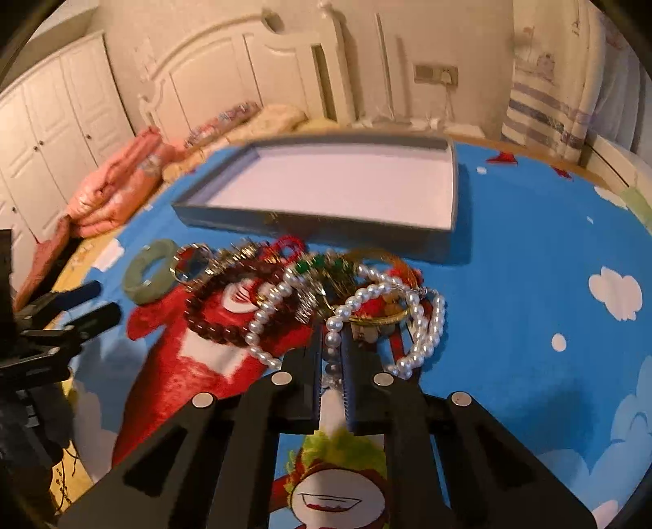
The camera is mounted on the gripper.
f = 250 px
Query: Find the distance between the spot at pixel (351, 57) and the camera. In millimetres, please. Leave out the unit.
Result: 749
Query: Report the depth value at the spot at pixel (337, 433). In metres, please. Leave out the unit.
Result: 0.106
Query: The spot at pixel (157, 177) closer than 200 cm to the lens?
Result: yes
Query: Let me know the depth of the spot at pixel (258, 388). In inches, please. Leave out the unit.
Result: 2.7
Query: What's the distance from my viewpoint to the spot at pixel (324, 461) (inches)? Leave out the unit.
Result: 3.8
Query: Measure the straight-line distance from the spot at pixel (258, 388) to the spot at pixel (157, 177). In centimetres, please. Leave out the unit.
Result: 125.0
